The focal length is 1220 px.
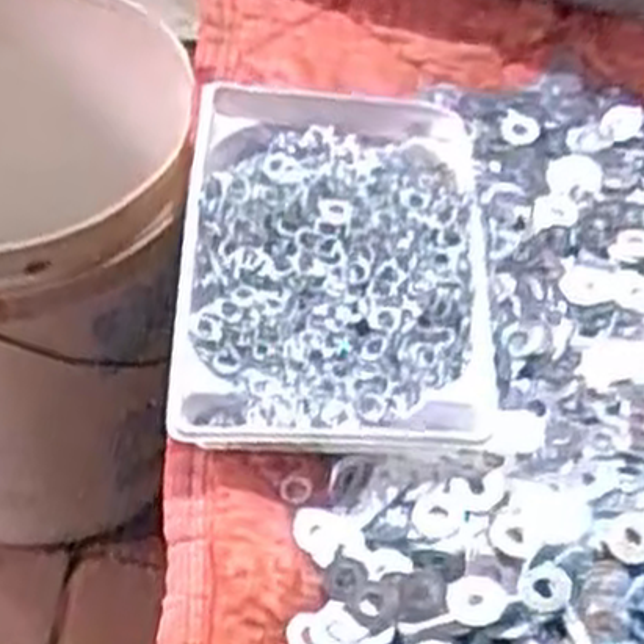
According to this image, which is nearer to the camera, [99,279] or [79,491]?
[99,279]

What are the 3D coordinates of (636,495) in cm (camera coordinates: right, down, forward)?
(13.9, 7.8, 55.3)

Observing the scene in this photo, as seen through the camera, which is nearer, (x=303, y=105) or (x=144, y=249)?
(x=303, y=105)

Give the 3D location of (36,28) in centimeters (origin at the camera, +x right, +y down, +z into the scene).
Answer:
(-19.3, -19.7, 83.1)

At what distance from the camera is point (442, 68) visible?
0.75 meters

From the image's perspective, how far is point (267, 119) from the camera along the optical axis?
673 millimetres

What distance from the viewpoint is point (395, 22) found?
0.79m

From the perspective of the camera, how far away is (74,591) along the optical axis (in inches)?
38.05

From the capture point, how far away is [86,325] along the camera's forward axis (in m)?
0.79

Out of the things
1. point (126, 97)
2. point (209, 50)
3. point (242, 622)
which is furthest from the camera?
point (126, 97)

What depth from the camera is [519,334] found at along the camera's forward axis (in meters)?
0.61

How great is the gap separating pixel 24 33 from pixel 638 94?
1.305 ft

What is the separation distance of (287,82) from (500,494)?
285 mm

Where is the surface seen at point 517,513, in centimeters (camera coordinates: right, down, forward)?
(8.7, 8.5, 54.7)

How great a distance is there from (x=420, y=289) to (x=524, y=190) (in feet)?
0.37

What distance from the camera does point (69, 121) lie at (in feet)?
2.77

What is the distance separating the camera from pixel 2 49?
0.84 metres

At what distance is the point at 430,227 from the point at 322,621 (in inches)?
8.74

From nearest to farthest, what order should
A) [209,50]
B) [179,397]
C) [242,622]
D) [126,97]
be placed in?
[242,622] → [179,397] → [209,50] → [126,97]

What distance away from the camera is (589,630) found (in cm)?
51.7

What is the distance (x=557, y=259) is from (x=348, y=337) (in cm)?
12.3

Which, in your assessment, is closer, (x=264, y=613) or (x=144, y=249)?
(x=264, y=613)

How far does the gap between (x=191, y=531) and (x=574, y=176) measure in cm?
30.9
